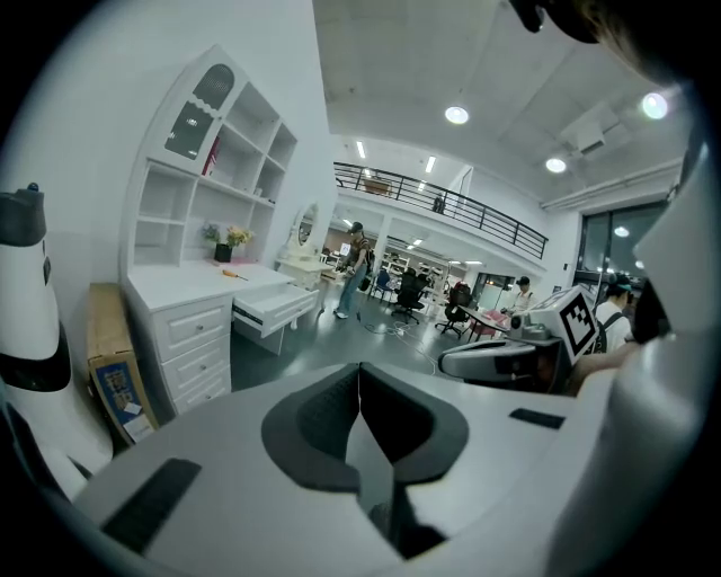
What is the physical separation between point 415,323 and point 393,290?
1.038 metres

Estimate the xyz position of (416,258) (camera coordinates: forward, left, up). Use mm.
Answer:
(5691, -1984, 888)

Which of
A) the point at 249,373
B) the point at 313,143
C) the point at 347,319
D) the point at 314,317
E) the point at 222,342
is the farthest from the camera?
the point at 347,319

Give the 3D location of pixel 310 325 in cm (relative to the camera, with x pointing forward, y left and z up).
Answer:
(225.1, 67.1, -56.5)

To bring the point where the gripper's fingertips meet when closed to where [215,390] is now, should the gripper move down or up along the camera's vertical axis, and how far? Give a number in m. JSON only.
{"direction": "down", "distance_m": 0.550}

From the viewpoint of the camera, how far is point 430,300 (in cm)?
465.8

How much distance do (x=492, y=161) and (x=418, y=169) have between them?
2.333 meters

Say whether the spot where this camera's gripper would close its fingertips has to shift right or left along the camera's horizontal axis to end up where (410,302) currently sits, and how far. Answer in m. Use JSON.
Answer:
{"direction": "right", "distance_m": 1.202}

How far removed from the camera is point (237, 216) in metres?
1.177

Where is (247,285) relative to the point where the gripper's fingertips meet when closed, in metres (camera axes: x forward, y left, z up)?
(0.734, 0.628, 0.045)

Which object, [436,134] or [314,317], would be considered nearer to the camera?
[314,317]

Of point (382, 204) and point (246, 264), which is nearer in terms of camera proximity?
point (246, 264)

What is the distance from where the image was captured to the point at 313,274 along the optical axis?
205.2 cm

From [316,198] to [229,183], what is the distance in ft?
4.836

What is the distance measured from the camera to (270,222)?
130.2cm

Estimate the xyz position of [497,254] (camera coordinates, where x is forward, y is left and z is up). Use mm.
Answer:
(4243, -4154, 903)

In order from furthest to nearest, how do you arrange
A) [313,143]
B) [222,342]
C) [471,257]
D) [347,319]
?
[471,257]
[347,319]
[313,143]
[222,342]

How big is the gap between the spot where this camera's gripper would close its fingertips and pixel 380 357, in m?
2.109

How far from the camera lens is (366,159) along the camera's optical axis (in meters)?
4.942

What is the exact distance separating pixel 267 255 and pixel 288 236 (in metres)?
0.417

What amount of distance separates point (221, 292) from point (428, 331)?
367.4 centimetres

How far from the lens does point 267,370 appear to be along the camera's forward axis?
1.227 meters

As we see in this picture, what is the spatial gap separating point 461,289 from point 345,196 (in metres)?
4.029

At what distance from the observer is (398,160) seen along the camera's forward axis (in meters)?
4.804

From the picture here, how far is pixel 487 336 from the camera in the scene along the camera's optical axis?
11.895ft

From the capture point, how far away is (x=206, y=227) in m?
0.869

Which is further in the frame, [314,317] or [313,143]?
[314,317]
